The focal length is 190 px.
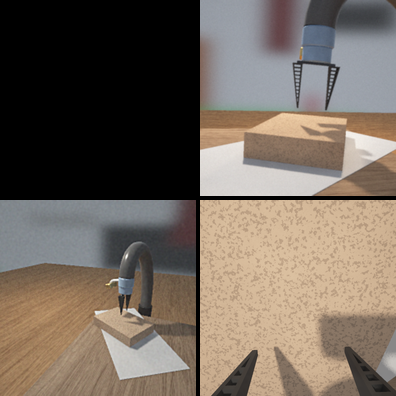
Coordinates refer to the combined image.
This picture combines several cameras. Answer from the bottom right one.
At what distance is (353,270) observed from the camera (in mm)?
151

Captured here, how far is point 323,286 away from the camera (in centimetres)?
15.6

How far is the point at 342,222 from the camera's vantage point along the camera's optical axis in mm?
140

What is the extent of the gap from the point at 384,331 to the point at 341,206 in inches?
4.33

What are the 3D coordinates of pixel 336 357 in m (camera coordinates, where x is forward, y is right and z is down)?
(0.177, 0.036, 0.056)

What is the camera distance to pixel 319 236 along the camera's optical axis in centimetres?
14.4

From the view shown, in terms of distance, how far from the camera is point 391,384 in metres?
0.246

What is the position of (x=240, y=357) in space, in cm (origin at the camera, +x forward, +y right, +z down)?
(18.0, -5.5, 5.6)

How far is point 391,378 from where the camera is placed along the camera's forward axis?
0.793 ft

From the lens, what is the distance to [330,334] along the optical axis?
16.9 centimetres

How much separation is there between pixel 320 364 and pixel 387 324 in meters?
0.071

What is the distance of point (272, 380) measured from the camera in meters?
0.188

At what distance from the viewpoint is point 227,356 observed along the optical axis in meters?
0.180

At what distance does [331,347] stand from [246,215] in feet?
0.432

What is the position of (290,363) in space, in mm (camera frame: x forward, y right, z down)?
(180, -7, 63)
